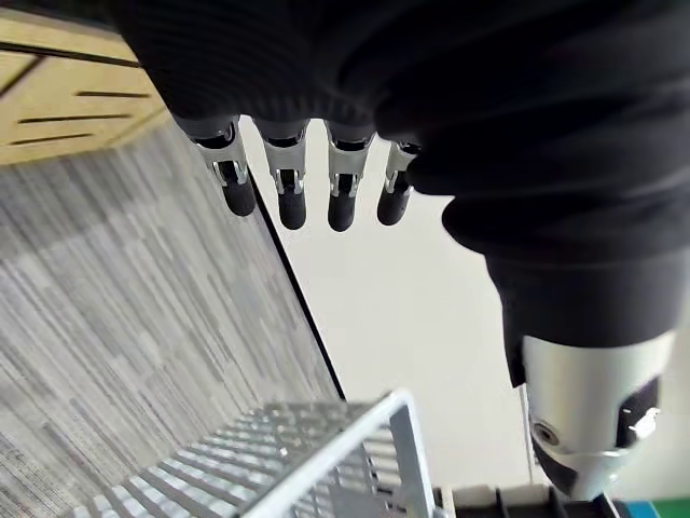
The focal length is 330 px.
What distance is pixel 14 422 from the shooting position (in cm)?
56.2

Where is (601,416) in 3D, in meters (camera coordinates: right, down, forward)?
(0.067, 0.039, 0.089)

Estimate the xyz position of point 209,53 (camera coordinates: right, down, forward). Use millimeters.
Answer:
(-33, -50, 76)

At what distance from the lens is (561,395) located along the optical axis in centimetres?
9.3

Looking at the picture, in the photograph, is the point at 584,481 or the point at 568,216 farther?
the point at 584,481

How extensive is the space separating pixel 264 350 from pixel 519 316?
1.284 meters

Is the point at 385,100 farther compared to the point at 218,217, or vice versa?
the point at 218,217

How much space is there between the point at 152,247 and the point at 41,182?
26.5cm

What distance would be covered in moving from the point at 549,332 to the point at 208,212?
1188 millimetres

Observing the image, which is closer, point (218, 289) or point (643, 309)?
point (643, 309)

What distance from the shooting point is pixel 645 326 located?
76 mm

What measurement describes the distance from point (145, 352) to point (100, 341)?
110mm

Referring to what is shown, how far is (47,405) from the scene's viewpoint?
0.613 meters

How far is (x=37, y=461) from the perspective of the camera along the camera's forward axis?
0.581 metres

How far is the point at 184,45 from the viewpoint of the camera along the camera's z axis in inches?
3.03

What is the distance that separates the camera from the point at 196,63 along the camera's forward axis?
0.261ft

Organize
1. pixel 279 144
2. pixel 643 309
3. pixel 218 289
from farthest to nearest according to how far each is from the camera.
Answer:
pixel 218 289 → pixel 279 144 → pixel 643 309

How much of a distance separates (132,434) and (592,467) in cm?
92.8

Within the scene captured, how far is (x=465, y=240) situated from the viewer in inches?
3.39

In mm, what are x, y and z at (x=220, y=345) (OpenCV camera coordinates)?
(-430, 244, 1055)

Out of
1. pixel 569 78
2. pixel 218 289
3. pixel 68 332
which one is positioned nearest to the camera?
pixel 569 78

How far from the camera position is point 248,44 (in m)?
0.072

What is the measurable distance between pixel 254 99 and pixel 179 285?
38.76 inches
